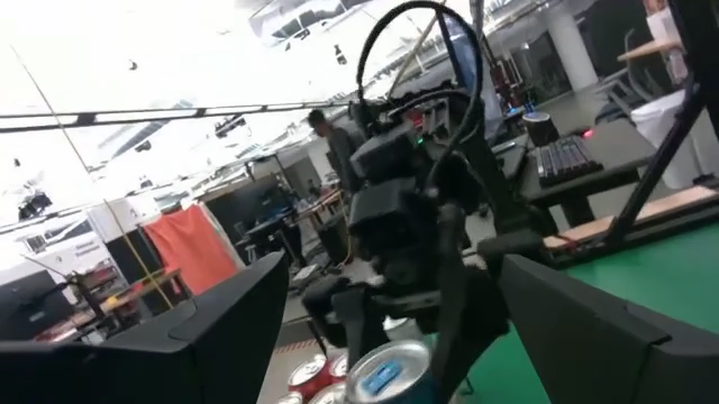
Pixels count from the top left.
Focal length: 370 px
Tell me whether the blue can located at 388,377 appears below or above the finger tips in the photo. below
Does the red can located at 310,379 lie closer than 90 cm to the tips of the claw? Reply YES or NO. YES
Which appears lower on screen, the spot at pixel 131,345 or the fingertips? the spot at pixel 131,345
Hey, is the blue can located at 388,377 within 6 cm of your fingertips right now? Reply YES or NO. NO
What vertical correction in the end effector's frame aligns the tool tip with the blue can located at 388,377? 9.8 cm down
